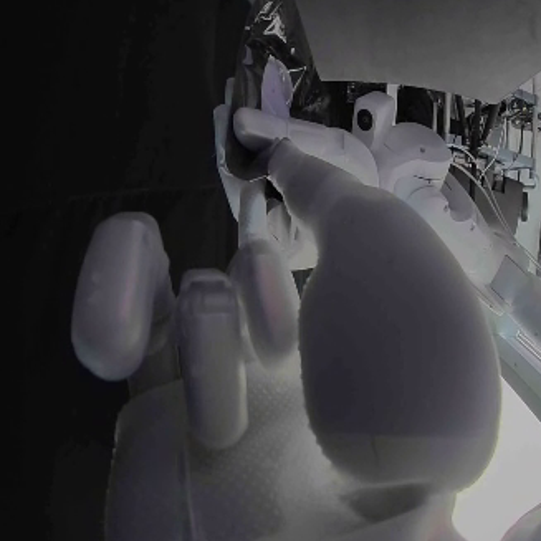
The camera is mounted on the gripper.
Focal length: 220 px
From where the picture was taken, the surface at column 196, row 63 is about 57.3 centimetres away.
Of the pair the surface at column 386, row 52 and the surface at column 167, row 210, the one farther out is the surface at column 167, row 210.
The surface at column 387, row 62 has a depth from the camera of 41.1 centimetres.
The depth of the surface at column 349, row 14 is 29.2 centimetres.
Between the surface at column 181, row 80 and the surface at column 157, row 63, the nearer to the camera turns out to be the surface at column 157, row 63.
